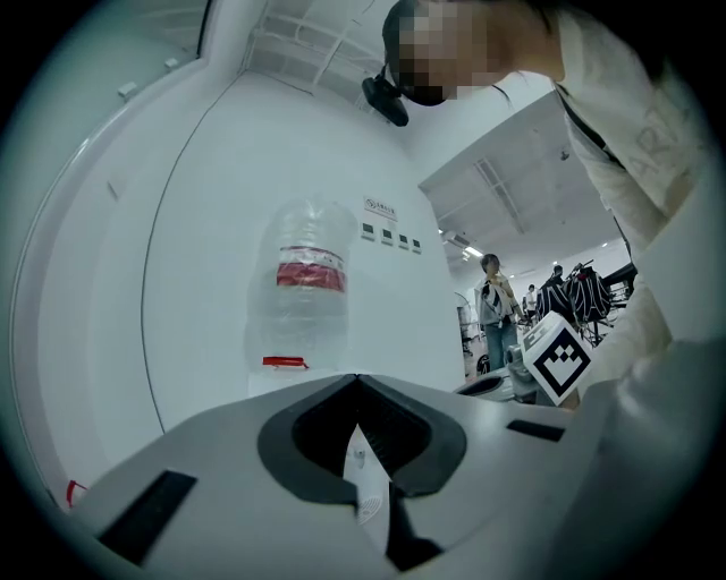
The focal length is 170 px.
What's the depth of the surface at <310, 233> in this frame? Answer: Looking through the camera, the surface at <310, 233> is about 16.5 inches away.
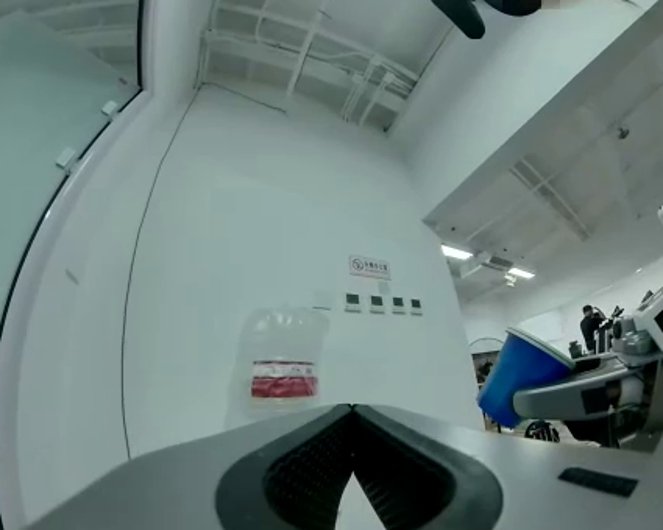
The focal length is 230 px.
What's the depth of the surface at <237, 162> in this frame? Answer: Looking through the camera, the surface at <237, 162> is about 53.2 inches away.
